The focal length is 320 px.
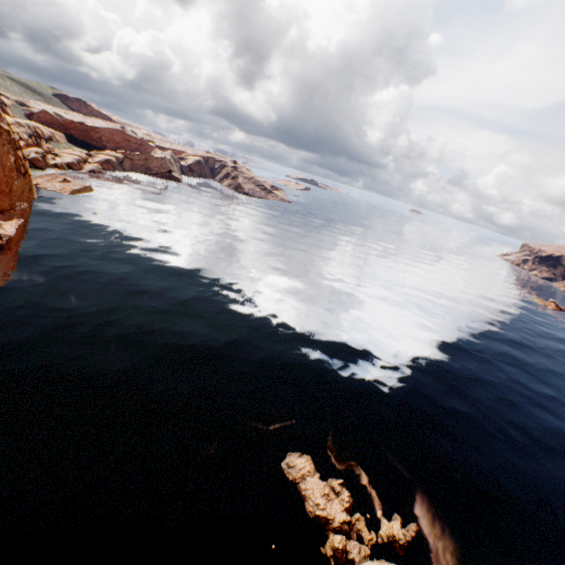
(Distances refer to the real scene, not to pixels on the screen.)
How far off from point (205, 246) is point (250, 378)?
3739 centimetres

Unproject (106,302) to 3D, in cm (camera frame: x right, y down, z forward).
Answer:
(-1995, 226, 3628)

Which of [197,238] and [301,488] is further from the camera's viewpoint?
[197,238]

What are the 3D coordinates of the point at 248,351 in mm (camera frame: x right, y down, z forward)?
(-3678, 7568, 35022)

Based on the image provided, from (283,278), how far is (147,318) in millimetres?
27304

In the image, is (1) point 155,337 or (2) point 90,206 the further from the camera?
(2) point 90,206

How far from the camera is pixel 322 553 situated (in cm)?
1865

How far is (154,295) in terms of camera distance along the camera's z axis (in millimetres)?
40585

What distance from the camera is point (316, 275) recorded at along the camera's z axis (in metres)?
64.6

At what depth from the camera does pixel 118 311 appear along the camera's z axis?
35.3 metres

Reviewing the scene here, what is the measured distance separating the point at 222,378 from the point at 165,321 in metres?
10.7

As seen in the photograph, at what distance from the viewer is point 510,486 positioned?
27.4 metres

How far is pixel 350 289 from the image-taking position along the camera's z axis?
62871 mm

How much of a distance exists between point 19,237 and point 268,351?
3892 centimetres

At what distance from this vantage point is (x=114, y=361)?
2826 centimetres

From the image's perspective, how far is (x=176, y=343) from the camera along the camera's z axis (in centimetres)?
3290

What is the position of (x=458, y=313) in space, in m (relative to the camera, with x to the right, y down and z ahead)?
(37.02, 6.52, 67.51)

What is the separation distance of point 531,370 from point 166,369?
2155 inches

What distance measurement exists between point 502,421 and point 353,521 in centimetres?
2511

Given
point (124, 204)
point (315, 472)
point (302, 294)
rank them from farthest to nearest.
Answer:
point (124, 204)
point (302, 294)
point (315, 472)

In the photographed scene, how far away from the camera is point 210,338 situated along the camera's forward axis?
35.3 meters

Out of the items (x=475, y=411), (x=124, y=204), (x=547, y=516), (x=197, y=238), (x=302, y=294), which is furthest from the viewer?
(x=124, y=204)

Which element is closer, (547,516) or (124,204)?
(547,516)
